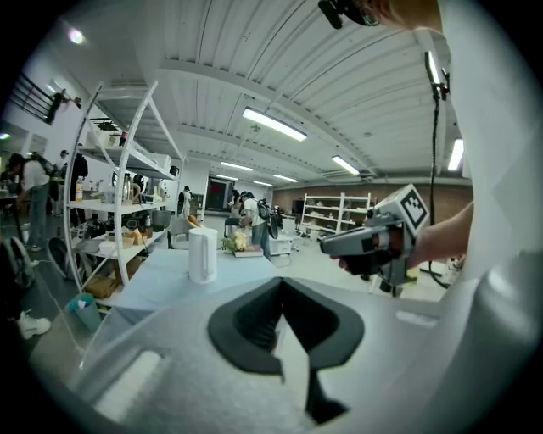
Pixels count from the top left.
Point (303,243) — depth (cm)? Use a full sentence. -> The distance from the camera to point (303,243) is 443.4 centimeters.
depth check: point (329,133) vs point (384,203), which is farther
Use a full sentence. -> In this photo, of point (329,133) and point (384,203), the more distant one is point (329,133).
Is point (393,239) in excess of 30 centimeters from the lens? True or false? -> false
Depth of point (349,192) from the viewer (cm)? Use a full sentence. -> The camera's distance to point (349,192) comes out to 442.8 centimeters.
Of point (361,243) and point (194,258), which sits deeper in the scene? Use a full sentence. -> Ranking point (361,243) and point (194,258) by depth, the farther comes out as point (194,258).
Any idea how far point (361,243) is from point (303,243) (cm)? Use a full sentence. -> In the real scene, point (361,243) and point (303,243) are separated by 445.2 centimeters, point to point.
